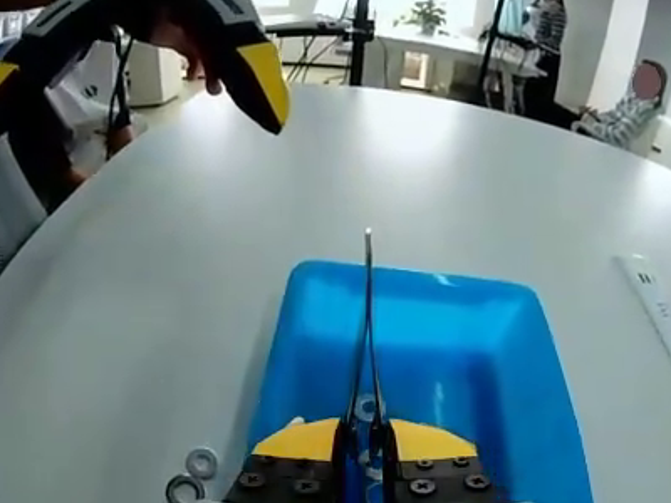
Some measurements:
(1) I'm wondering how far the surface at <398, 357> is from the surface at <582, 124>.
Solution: 193 centimetres
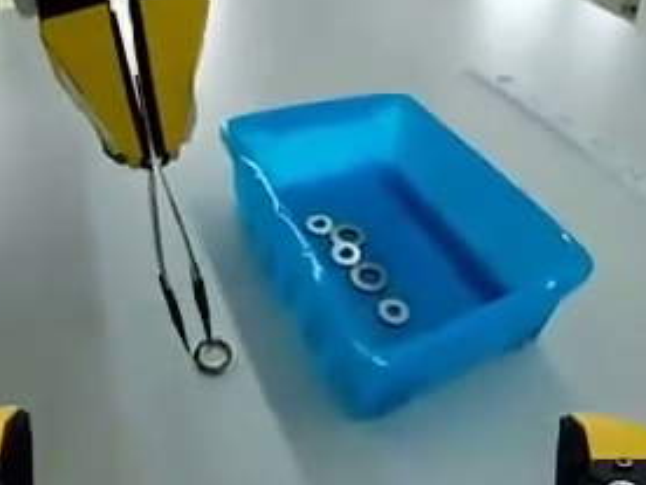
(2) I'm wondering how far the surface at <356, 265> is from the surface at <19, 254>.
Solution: 19 centimetres
